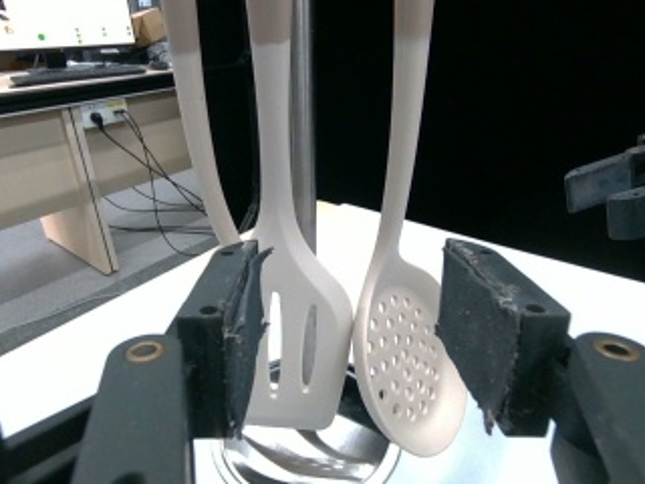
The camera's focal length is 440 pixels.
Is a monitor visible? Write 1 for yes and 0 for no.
1
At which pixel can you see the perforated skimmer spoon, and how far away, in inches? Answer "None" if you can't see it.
<408, 353>, 9.9in
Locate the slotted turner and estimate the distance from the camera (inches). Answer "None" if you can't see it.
<293, 333>, 9.0in
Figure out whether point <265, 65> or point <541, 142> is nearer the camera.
point <265, 65>
